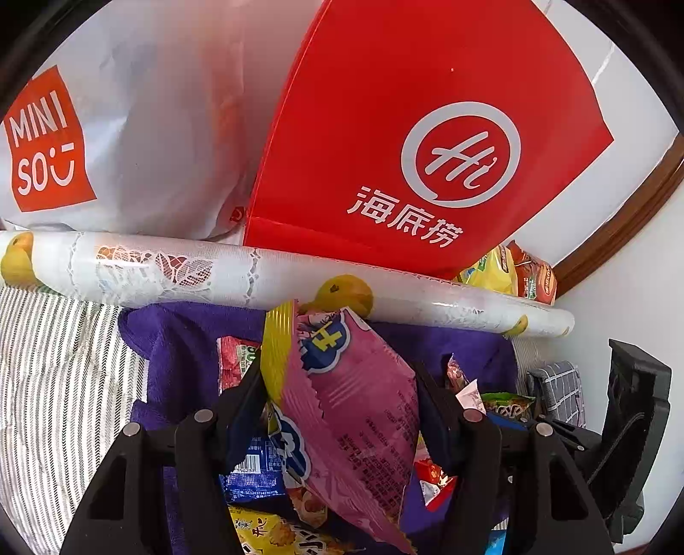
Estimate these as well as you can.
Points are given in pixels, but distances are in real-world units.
Q: Now find how far pixel (261, 183) is from pixel (466, 147). A rough figure will do. Spell it out.
A: thirteen centimetres
Q: Now find how far pixel (516, 110) is from pixel (534, 243). A rough figure will do. Spell it out.
A: forty-three centimetres
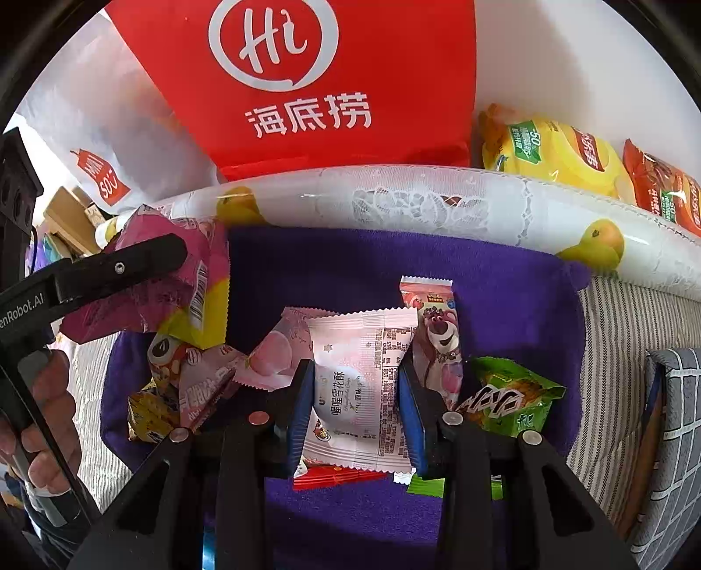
Q: Now find how far pixel (548, 211) is from pixel (537, 343). A rough figure will do. Spell it out.
A: eight centimetres
Q: Now find how far pixel (485, 120) is from pixel (457, 405). A rough figure will do. Spell it out.
A: twenty-four centimetres
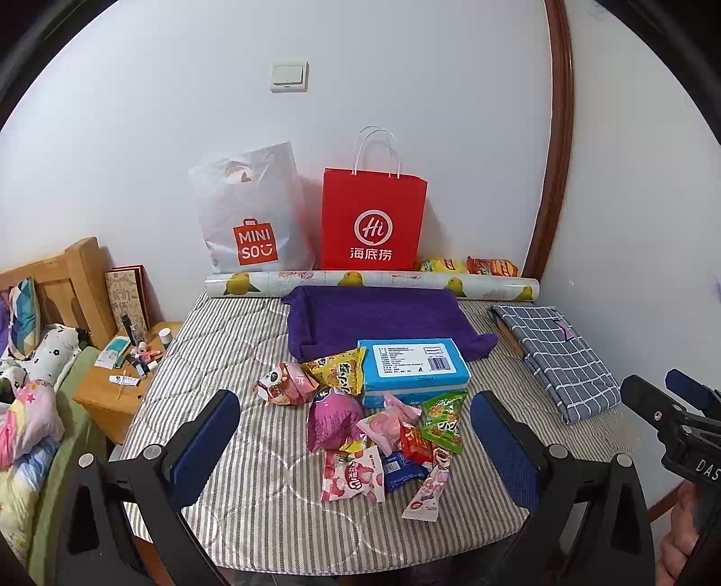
Q: Now find how far pixel (209, 215) is from pixel (173, 296). A rough figure will do. Spell it out.
A: thirty-eight centimetres
Q: Now find how far pixel (125, 345) is from pixel (340, 241). A rough figure will do. Spell it out.
A: seventy-two centimetres
